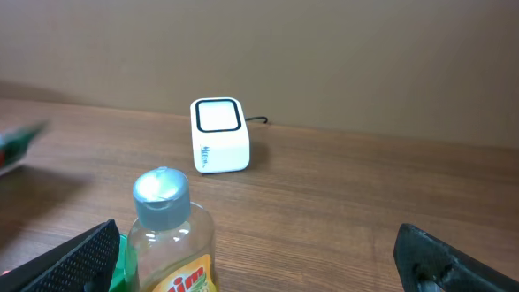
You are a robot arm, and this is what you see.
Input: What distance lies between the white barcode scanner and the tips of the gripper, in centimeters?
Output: 37.6
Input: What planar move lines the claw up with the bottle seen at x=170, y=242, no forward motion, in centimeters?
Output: left: 5.1, then down: 5.8
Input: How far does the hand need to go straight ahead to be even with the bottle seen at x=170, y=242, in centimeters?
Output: 5.4
